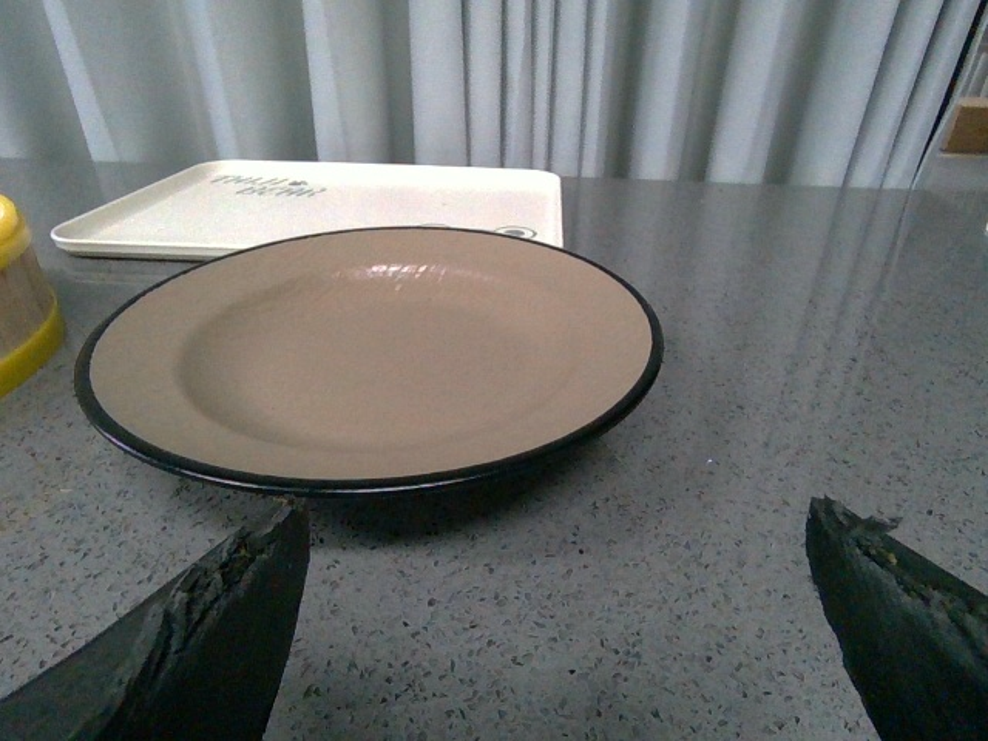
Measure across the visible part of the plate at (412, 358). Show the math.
Real size: about 20.8 cm
Edges: (75, 376), (661, 347)
Size in pixels = sqrt((661 - 75)^2 + (376 - 347)^2) = 587 px
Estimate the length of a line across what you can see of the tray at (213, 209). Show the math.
Real size: about 40.2 cm
Edges: (84, 214), (560, 197)
Size in pixels = sqrt((560 - 84)^2 + (214 - 197)^2) = 476 px
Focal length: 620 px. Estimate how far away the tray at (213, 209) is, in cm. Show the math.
Depth = focal length * real size / size in pixels = 620 * 40.2 / 476 = 52.4 cm
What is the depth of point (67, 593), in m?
0.189
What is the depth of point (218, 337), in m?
0.270
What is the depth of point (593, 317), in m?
0.273
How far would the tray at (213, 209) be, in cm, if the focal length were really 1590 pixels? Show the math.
Depth = focal length * real size / size in pixels = 1590 * 40.2 / 476 = 134.3 cm
